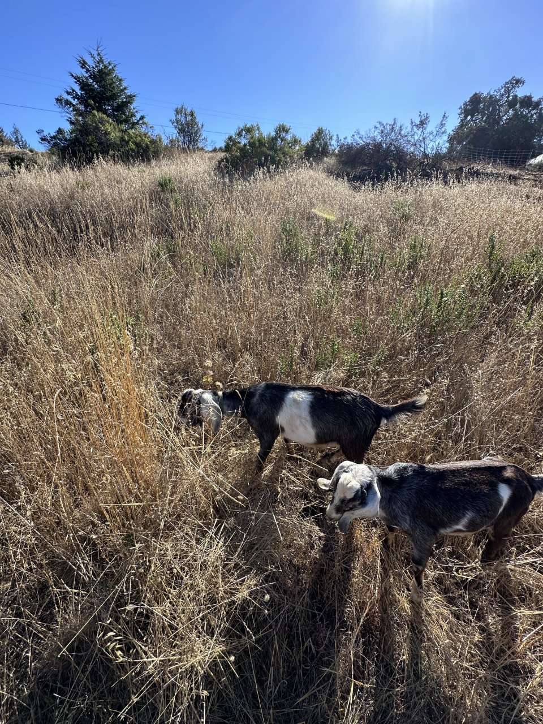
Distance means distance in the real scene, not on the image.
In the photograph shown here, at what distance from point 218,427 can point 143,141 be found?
14.4 m

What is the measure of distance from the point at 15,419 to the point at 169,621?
1643mm

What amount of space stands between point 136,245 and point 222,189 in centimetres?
355

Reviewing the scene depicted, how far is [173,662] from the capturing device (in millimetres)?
1633

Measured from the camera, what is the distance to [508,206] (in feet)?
18.3

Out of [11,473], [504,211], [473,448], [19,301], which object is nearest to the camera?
[11,473]

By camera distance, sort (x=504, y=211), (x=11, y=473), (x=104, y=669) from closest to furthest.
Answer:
(x=104, y=669)
(x=11, y=473)
(x=504, y=211)

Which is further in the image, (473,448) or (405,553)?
(473,448)

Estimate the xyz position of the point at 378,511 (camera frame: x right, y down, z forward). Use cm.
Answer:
(60, 85, 188)

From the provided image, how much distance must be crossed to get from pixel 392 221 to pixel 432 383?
3897 mm

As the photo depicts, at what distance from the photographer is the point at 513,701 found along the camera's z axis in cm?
168

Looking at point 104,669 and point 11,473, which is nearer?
point 104,669

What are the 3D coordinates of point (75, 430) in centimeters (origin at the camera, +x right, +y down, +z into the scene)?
(-124, 44, 210)

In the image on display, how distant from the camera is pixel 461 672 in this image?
68.6 inches

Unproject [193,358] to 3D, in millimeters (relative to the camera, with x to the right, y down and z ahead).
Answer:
(-833, -33, 3516)

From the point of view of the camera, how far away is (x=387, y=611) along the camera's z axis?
194cm

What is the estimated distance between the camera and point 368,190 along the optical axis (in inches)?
336

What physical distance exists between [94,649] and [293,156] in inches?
543

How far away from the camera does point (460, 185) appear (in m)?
7.73

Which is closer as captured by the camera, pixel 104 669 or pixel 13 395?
pixel 104 669

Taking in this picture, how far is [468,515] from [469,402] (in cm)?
124

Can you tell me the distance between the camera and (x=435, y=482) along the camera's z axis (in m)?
1.92

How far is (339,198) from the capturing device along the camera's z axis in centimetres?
732
